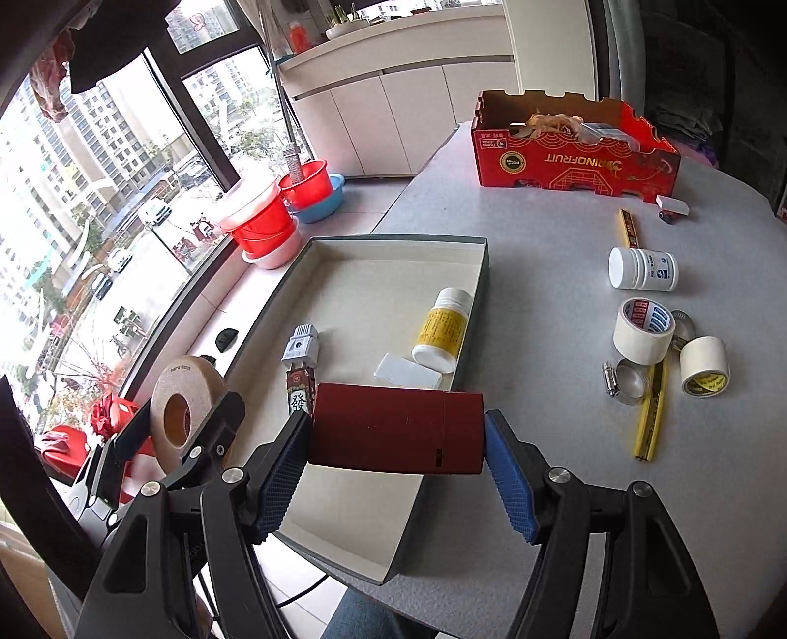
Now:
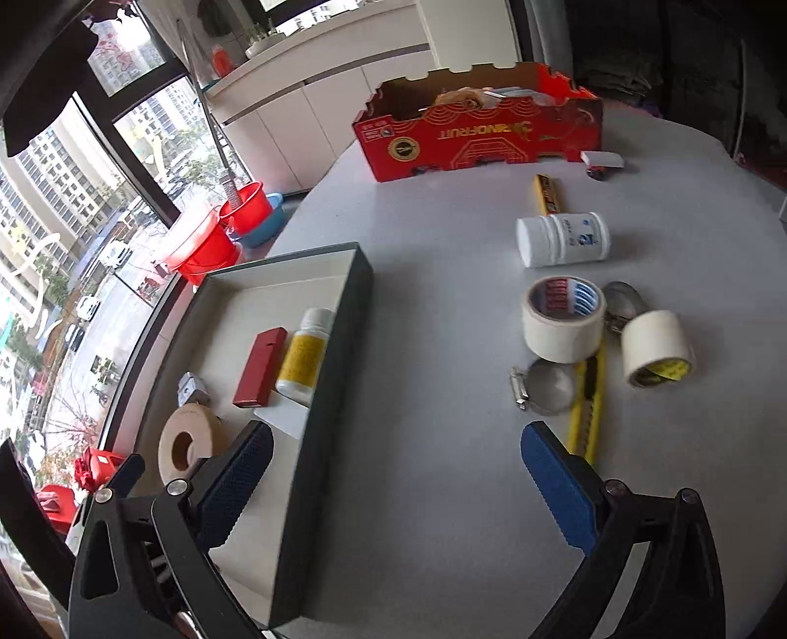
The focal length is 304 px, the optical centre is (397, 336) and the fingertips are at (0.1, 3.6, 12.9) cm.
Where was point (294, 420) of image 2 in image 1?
[424, 383]
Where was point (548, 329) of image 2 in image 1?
[636, 336]
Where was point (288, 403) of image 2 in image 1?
[417, 368]
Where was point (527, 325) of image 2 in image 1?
[617, 331]
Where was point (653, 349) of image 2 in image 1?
[704, 364]
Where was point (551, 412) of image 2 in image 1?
[628, 402]
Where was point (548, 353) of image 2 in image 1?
[631, 355]
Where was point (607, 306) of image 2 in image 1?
[672, 328]
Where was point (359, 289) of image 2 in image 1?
[484, 279]
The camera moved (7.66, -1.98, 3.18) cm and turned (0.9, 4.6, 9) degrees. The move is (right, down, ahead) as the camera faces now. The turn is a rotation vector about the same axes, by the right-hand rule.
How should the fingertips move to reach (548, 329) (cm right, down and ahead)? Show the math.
In image 1: (636, 336)
Lens distortion: too large to triangulate
Depth by eye ~ 15.2 cm
Right of the camera ~ 8.3 cm
Down from the camera ~ -0.4 cm
Offset = (right, down, depth) - fingertips = (8.3, -0.4, 15.2) - (0.1, 3.6, 12.9) = (8.2, -4.0, 2.3) cm
Would closing now pinch that exact spot? no
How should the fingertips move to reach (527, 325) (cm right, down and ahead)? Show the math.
In image 1: (617, 331)
Lens distortion: too large to triangulate
Depth by eye ~ 17.0 cm
Right of the camera ~ 7.8 cm
Down from the camera ~ -0.7 cm
Offset = (right, down, depth) - fingertips = (7.8, -0.7, 17.0) - (0.1, 3.6, 12.9) = (7.7, -4.3, 4.1) cm
Would closing now pinch that exact spot? no
